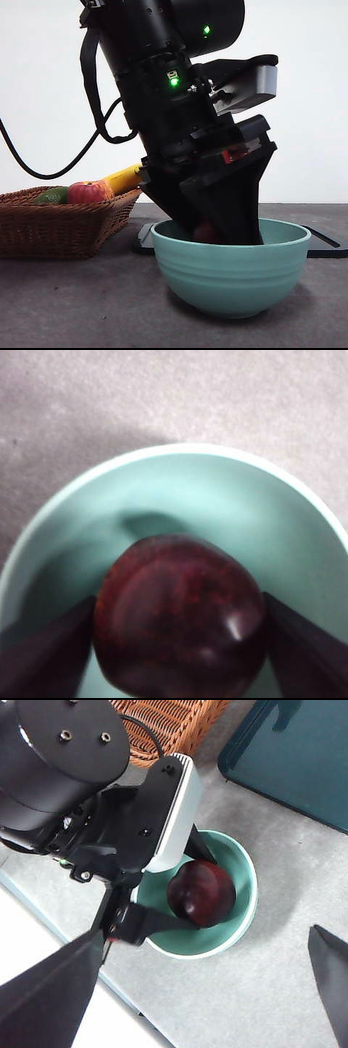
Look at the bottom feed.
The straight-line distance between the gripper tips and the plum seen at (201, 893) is 18.2 cm.
